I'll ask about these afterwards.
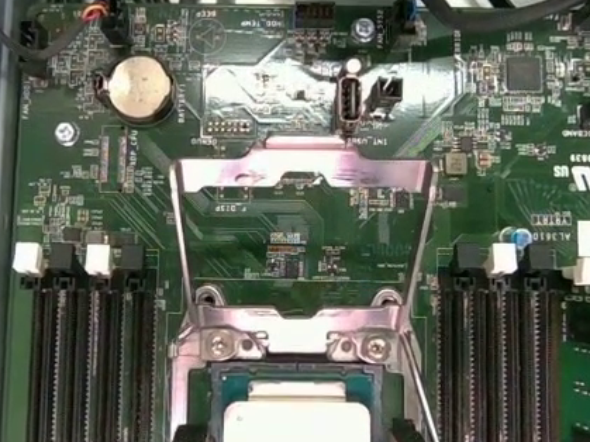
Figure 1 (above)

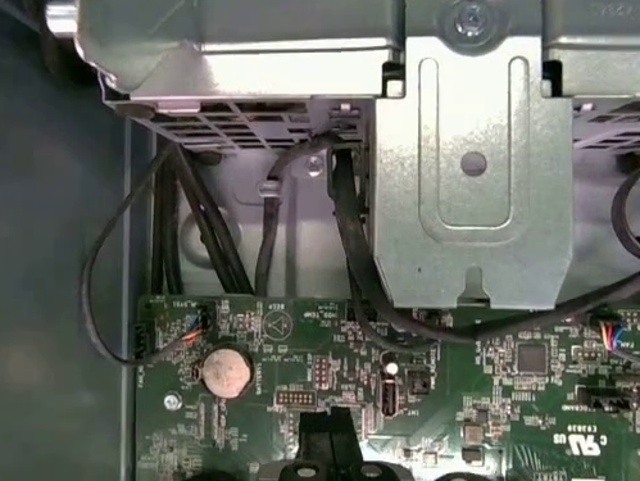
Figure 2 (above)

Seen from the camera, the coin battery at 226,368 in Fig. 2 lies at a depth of 206 millimetres.
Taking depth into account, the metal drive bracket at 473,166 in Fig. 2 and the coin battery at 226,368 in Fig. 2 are 130 millimetres apart.
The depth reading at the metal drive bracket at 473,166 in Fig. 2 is 127 millimetres.
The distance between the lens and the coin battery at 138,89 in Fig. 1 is 171 millimetres.
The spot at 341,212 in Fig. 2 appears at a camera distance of 141 millimetres.
